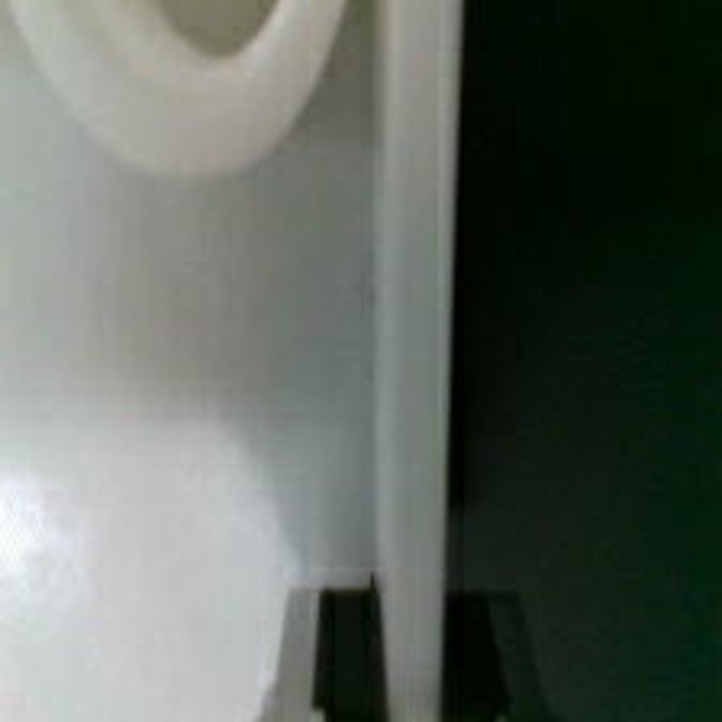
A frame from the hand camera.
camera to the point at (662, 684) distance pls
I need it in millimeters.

131

